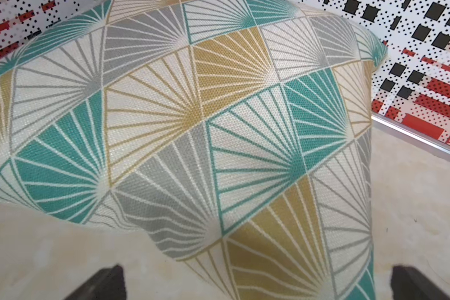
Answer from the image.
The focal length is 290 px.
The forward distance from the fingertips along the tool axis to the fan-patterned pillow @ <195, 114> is 125 mm.
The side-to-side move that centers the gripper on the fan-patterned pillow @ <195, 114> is 43 mm to the left.
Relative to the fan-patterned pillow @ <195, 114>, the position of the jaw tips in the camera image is lower.
